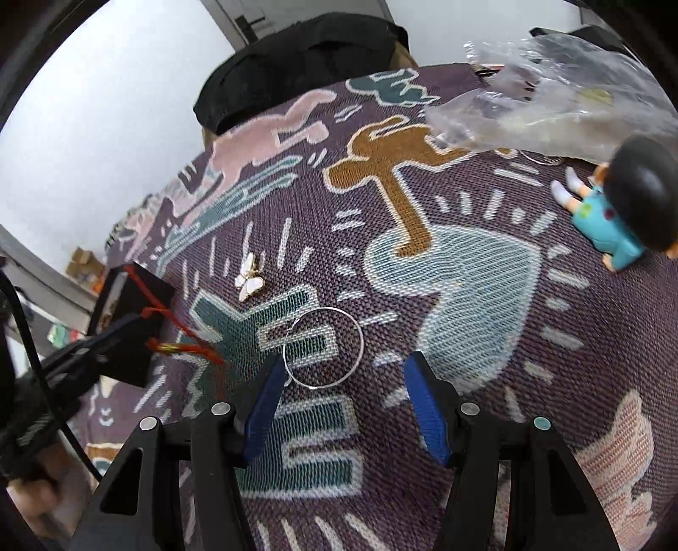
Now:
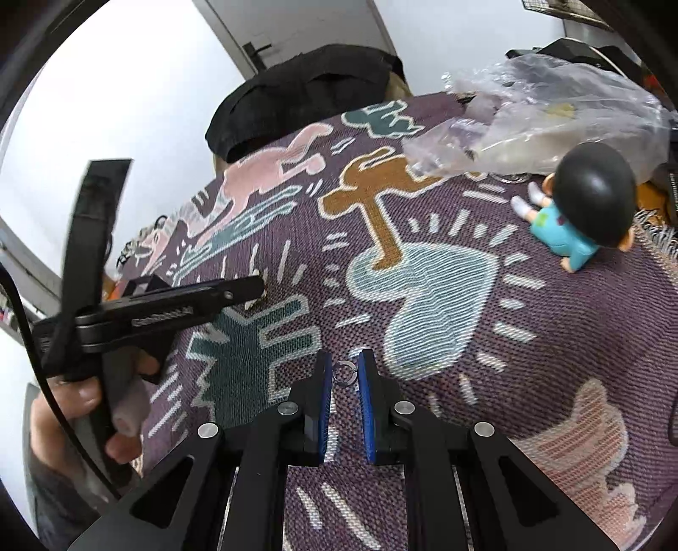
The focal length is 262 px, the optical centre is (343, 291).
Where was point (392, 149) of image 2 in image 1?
[406, 118]
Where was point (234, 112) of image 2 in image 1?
[225, 83]
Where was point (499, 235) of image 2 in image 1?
[539, 222]
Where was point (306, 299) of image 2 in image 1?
[315, 290]
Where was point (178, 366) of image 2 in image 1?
[166, 367]
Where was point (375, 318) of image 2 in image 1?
[403, 317]
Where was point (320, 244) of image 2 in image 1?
[329, 223]
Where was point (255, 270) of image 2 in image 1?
[250, 253]
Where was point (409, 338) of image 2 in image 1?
[448, 344]
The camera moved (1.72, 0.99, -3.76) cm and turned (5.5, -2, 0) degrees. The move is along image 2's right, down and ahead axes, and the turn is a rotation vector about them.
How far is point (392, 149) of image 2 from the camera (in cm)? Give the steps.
In image 1: (406, 118)
Lens distortion: too large to triangulate
Estimated depth ≈ 29.1 cm
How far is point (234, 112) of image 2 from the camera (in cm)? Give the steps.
In image 1: (225, 83)
Lens distortion: too large to triangulate
Estimated depth ≈ 48.3 cm
